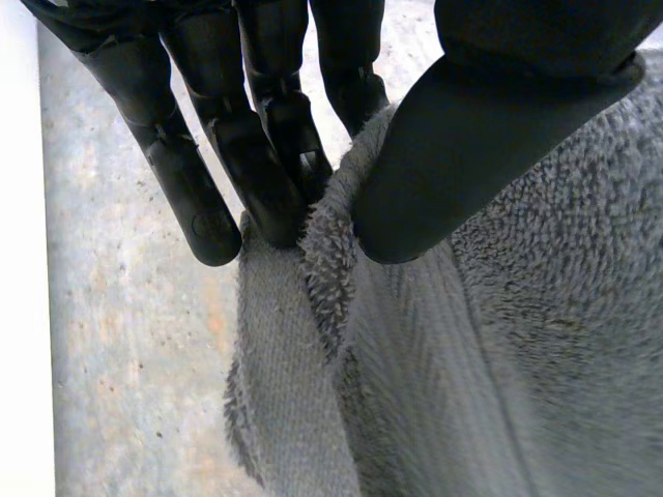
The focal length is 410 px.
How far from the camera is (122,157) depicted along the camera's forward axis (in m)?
0.662

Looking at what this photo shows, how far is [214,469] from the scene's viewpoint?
1.649 feet

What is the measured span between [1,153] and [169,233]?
0.252m

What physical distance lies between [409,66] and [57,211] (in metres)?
0.615

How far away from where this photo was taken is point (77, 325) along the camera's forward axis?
559 mm

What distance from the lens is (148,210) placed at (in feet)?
2.064

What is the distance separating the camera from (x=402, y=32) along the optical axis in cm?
70.7

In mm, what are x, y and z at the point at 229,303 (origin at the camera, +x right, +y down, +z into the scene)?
(-147, 74, 581)

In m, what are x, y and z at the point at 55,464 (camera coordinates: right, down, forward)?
(-0.340, 0.261, 0.495)

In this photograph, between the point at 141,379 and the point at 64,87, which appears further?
the point at 64,87

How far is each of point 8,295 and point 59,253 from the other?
109 mm

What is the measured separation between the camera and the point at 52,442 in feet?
1.640

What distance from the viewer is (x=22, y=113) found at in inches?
25.67

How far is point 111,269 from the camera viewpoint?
59.2cm

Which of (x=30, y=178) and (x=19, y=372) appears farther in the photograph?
(x=30, y=178)

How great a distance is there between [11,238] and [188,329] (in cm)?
26.4

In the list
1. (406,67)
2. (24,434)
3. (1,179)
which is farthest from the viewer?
(406,67)

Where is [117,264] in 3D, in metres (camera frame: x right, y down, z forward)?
(-0.316, 0.019, 0.595)

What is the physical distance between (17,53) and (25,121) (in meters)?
0.137

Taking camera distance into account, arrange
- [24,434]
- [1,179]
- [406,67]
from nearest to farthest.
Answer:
[24,434] → [1,179] → [406,67]

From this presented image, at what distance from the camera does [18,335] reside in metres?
0.498

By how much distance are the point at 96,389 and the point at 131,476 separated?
119mm

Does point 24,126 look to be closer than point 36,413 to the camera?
No
